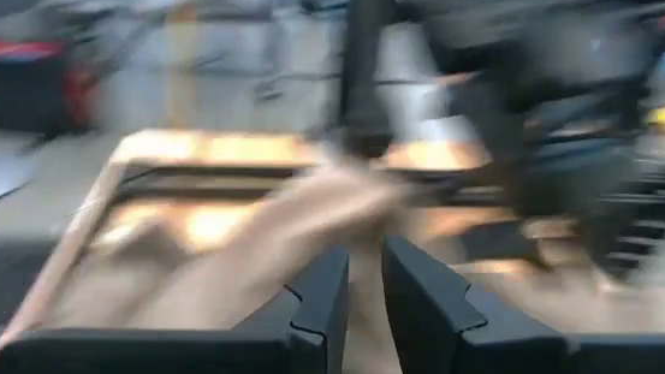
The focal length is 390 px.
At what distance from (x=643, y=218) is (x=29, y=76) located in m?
2.159

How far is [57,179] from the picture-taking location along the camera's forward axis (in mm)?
1663

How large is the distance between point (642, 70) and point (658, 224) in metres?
0.336

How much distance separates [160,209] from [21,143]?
5.701ft

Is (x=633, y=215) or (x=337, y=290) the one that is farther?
(x=633, y=215)

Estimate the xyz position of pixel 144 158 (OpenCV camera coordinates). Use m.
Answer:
(-0.327, -0.050, 0.675)

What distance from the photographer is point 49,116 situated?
1766mm

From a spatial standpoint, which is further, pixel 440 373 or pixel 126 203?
pixel 126 203

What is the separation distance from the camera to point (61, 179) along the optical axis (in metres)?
1.666

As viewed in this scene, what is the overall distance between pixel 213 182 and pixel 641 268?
84.8 cm

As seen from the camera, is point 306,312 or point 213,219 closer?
point 306,312

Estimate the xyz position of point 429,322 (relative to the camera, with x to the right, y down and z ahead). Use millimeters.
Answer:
(18, 25, 72)

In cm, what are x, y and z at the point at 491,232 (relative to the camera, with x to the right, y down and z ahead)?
(9.5, 2.7, 23.2)

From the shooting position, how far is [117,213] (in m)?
0.574

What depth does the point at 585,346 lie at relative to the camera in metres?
0.036

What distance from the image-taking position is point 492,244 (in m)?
0.230

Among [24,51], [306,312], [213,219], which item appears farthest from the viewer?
[24,51]

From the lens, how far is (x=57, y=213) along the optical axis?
1.517m

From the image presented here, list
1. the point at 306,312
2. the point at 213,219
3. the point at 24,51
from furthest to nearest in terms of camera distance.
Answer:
the point at 24,51 > the point at 213,219 > the point at 306,312

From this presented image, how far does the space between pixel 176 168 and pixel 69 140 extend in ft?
5.270

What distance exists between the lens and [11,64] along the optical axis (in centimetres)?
161.3

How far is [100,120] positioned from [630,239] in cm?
224.4

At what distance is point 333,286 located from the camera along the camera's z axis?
0.072 meters
